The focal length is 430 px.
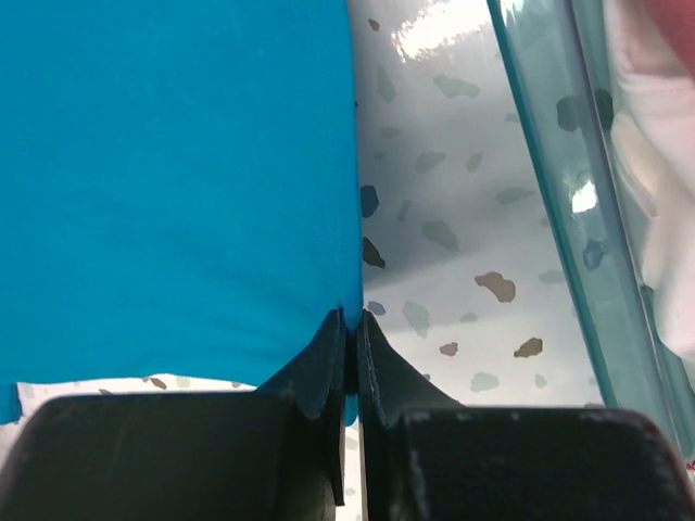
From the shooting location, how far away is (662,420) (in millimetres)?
195

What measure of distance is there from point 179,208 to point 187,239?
0.02 m

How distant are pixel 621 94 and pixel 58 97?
9.68 inches

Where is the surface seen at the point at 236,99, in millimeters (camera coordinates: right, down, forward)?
(-53, -74, 187)

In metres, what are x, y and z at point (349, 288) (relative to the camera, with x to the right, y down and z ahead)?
(-0.003, 0.010, 0.206)

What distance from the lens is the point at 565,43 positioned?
5.97 inches

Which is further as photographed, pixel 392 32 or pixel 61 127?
pixel 61 127

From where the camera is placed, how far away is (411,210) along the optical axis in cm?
19.5

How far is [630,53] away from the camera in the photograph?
11.9cm

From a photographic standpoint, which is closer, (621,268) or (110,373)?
(621,268)

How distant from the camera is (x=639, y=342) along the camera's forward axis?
186mm

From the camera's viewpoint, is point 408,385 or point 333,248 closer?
point 408,385

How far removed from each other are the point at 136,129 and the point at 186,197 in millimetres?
39

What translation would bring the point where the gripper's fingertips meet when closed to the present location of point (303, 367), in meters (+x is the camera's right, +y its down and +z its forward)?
(-0.010, 0.004, -0.057)

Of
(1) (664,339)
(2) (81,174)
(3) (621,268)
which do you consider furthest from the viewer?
(2) (81,174)

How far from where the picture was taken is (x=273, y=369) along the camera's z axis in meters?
0.24

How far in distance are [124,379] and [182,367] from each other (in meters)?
0.07

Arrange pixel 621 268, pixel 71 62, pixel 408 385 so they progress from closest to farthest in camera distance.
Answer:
pixel 408 385
pixel 621 268
pixel 71 62

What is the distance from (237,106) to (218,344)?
13.3 centimetres

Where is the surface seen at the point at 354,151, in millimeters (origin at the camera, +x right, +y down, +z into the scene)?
(-1, -50, 184)

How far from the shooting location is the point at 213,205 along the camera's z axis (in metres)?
0.21

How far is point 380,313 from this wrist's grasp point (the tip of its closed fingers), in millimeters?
75

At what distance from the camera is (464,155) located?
178mm

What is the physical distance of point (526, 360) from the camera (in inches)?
8.18

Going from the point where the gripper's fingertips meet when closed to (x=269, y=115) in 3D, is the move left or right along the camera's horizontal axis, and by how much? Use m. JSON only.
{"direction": "left", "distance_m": 0.036}

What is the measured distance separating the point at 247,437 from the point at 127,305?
265mm

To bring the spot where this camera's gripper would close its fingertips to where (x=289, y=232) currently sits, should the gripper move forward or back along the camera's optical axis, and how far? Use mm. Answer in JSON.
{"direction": "forward", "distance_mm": 55}
